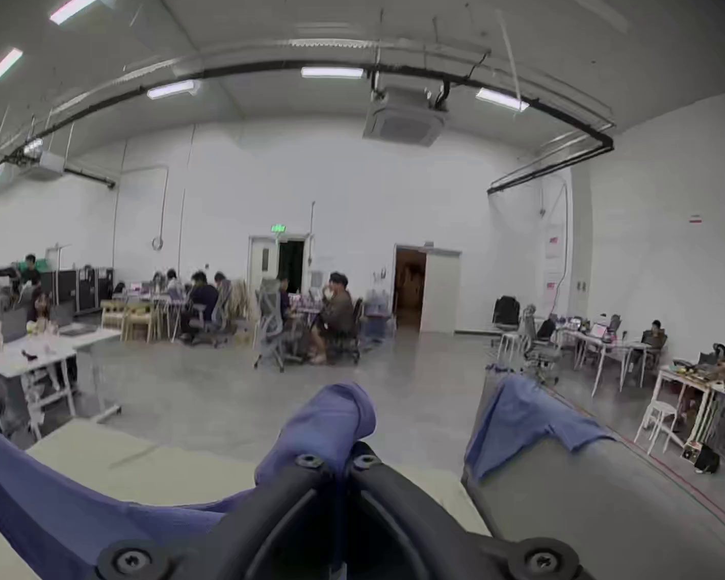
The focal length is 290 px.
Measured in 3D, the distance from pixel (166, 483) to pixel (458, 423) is 2.55m.
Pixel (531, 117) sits 5.27m from the camera.
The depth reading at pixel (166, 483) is 0.76m.
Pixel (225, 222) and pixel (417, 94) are 5.48m apart.
